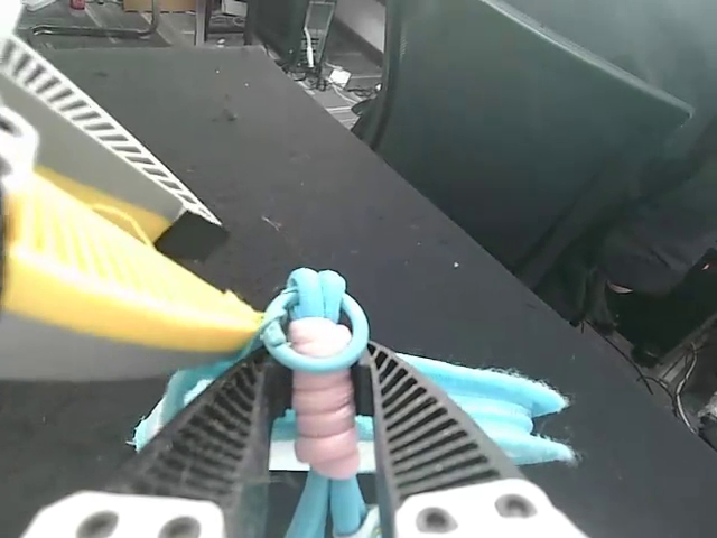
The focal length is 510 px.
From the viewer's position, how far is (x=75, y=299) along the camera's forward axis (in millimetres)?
71

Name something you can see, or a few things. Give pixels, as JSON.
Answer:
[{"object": "blue cord ring", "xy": [317, 325]}]

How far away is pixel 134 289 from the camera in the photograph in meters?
0.08

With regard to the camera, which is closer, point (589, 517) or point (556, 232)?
point (589, 517)

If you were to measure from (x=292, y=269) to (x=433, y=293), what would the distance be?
0.392 ft

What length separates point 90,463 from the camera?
27.6 centimetres

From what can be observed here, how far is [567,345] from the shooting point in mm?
429

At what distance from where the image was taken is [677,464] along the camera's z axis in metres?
0.38

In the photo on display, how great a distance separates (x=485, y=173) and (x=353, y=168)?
0.29m

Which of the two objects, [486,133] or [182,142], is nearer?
[182,142]

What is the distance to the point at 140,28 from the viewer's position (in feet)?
6.35

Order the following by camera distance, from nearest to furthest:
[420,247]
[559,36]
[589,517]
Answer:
1. [589,517]
2. [420,247]
3. [559,36]

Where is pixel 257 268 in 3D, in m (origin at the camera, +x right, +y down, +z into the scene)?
(-0.074, 0.003, 0.395)

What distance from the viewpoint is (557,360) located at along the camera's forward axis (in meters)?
0.41

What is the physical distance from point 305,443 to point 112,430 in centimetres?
22.3

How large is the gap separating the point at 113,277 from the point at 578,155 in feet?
2.16

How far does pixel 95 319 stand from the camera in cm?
7.4

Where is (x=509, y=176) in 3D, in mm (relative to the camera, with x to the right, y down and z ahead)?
(218, -122, 709)
